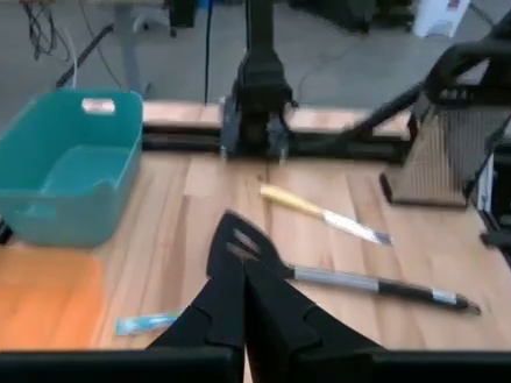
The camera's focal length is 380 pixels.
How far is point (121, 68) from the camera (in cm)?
289.5
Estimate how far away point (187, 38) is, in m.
3.347
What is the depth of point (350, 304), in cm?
47.9
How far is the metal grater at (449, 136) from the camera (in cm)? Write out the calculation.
Actual size ≈ 24.3 cm
Edge pixels: (414, 202), (501, 42)
Size in pixels = √((501 − 414)² + (202 − 42)²) = 182 px
Depth = focal length × actual size / size in pixels = 380 × 24.3 / 182 = 50.7 cm
